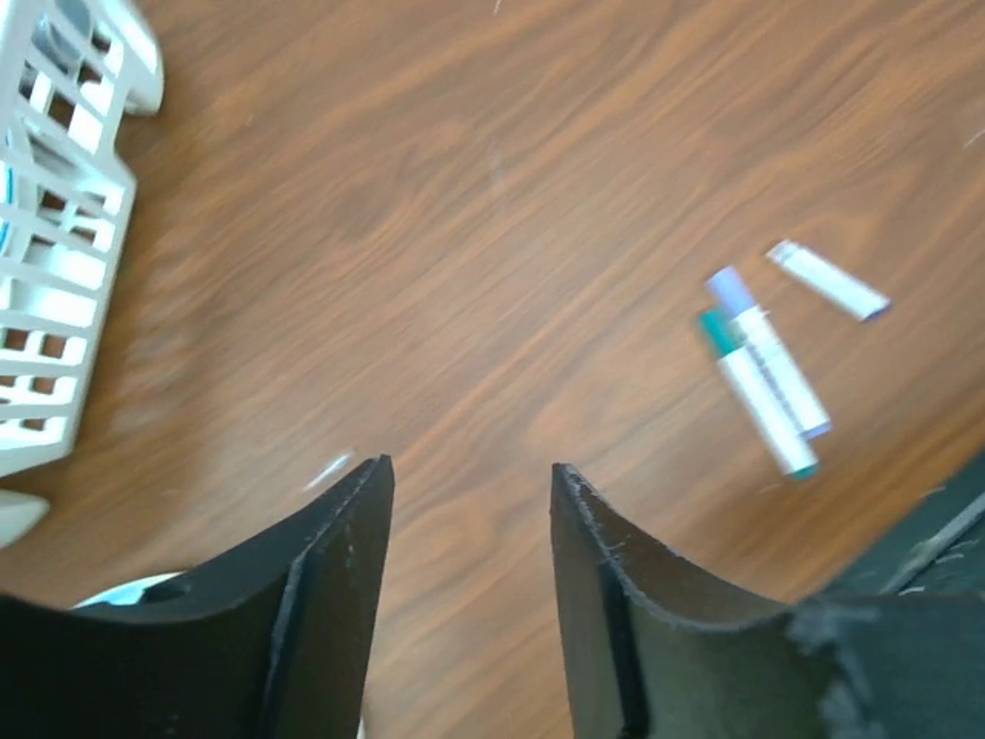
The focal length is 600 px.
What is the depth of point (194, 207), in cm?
37.2
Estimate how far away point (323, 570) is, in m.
0.085
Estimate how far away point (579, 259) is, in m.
0.387
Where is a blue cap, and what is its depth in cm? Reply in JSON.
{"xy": [727, 285], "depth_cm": 38.4}
